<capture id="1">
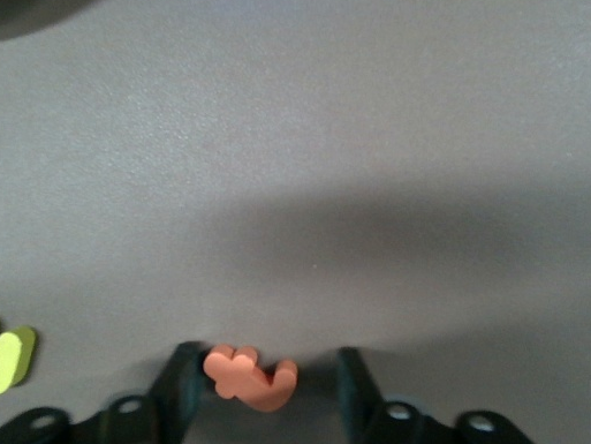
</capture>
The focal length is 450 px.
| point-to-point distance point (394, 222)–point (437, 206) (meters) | 0.015 |
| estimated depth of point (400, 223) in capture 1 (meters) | 0.149 |
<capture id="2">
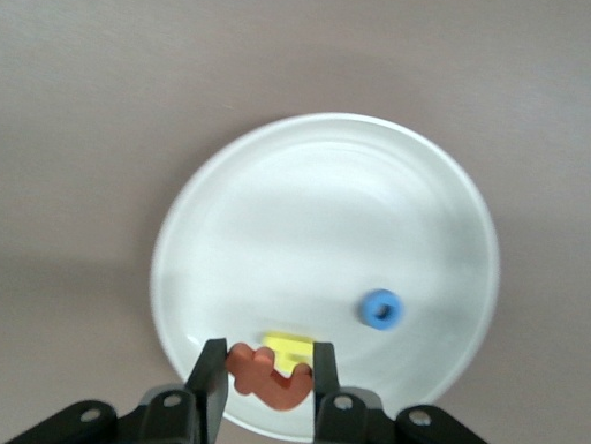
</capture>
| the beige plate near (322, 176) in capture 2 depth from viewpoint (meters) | 0.258 |
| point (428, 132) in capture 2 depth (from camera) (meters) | 0.264 |
